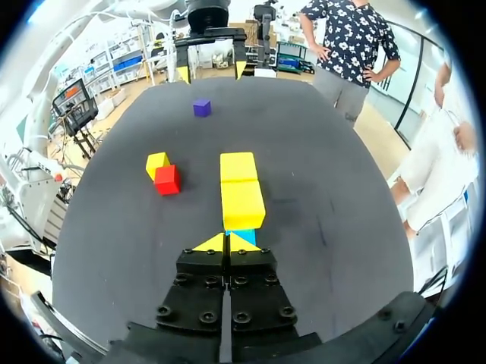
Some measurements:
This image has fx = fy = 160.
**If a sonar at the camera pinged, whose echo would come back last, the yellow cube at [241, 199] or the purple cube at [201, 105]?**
The purple cube

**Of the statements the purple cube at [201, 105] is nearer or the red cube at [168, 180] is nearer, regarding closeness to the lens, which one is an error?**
The purple cube is nearer

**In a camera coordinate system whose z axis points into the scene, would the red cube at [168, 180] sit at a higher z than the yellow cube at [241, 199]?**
Yes

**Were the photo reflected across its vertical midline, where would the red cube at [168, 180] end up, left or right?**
Right

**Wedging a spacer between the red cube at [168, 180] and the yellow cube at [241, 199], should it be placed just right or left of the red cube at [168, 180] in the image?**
Right

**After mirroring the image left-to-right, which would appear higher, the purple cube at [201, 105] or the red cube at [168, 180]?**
The purple cube

